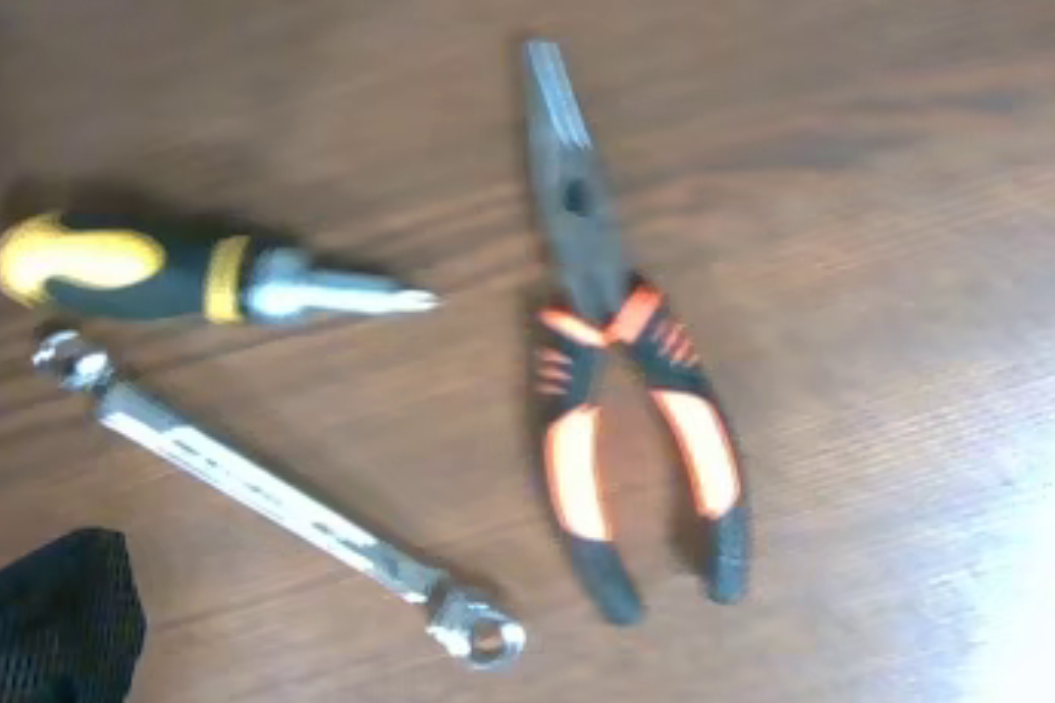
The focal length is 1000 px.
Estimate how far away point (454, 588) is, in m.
0.29
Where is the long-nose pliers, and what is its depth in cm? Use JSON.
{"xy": [616, 316], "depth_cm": 27.9}
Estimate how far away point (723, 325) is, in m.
0.29
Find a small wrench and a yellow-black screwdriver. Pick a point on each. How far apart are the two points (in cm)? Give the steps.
Small wrench: at (475, 628), depth ≈ 29.3 cm
Yellow-black screwdriver: at (108, 267), depth ≈ 26.8 cm
Offset across the image ≈ 14.5 cm
Depth offset = 29.3 - 26.8 = 2.5 cm
Distance = sqrt(offset across the image^2 + depth offset^2) = sqrt(14.5^2 + 2.5^2) = 14.7 cm
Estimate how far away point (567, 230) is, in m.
0.28
